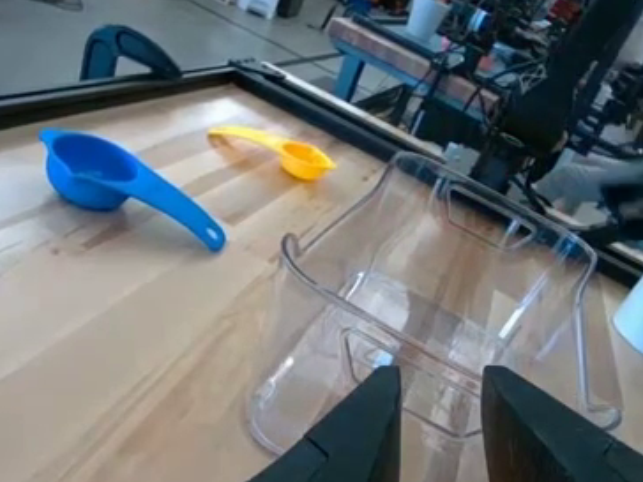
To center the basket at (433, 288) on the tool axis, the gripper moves 2.2 centimeters right and 11.6 centimeters down.
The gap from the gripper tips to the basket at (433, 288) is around 40.7 centimeters.
